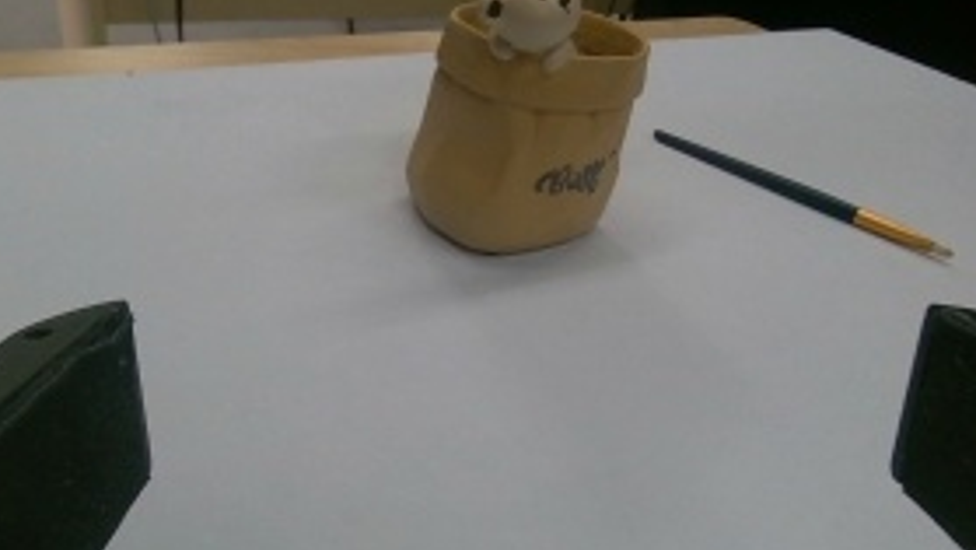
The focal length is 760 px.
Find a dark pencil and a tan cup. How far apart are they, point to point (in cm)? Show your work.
Dark pencil: at (858, 218), depth: about 35.5 cm
Tan cup: at (515, 152), depth: about 26.6 cm
Difference in the image plane: about 17.0 cm
Depth difference = 35.5 - 26.6 = 8.9 cm
Total distance = sqrt(difference in the image plane^2 + depth difference^2) = sqrt(17.0^2 + 8.9^2) = 19.2 cm
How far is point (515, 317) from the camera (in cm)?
26.3
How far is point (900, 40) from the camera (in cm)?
114.4
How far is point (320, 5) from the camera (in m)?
1.645
